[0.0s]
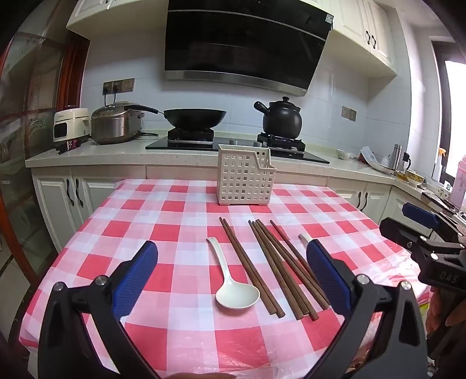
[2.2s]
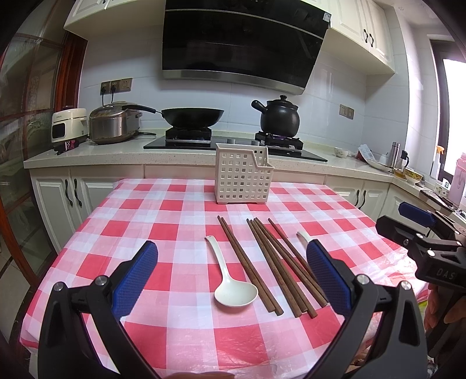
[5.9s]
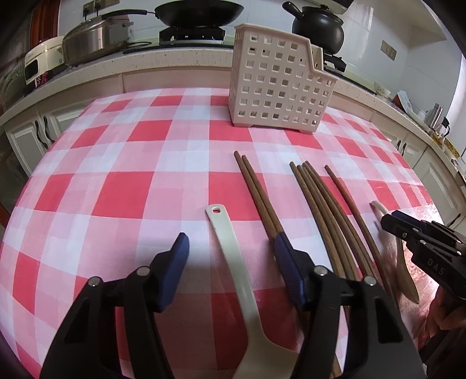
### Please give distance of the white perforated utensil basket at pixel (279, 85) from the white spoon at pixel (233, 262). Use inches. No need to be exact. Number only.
8

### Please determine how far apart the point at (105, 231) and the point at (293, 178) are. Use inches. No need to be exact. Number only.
8

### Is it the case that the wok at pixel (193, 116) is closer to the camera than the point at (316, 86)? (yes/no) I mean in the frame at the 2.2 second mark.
yes

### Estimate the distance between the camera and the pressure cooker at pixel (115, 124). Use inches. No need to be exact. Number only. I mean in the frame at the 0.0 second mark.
27

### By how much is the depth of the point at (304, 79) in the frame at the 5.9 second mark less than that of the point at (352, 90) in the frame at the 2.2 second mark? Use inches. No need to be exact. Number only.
35

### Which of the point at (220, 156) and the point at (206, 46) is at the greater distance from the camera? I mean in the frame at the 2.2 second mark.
point at (206, 46)

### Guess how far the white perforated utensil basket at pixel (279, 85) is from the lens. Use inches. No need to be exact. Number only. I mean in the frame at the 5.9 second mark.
8

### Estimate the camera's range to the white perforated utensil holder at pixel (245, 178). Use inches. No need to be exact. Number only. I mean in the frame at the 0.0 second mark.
18

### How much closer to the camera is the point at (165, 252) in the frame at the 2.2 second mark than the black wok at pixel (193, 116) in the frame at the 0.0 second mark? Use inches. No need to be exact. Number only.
17

